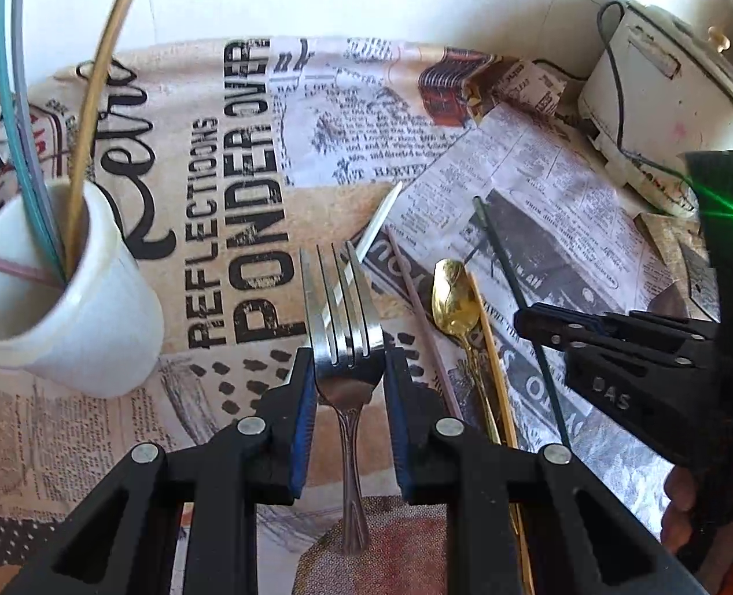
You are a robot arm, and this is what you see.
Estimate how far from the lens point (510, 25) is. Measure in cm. 29.8 cm
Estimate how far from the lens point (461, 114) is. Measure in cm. 32.9 cm
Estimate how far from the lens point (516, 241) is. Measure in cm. 25.9 cm
